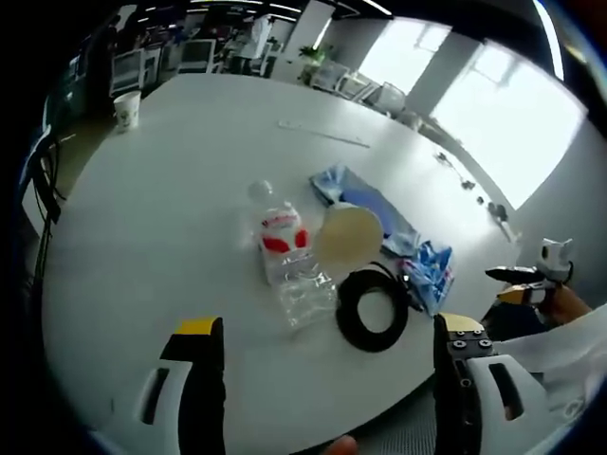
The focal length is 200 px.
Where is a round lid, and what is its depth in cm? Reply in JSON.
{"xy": [348, 238], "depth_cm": 21.0}
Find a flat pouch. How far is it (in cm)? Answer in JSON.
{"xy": [356, 197], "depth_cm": 35.0}
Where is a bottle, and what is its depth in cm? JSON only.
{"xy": [288, 257], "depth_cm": 18.3}
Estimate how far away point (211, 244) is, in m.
0.207
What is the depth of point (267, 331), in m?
0.179
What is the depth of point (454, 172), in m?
1.046
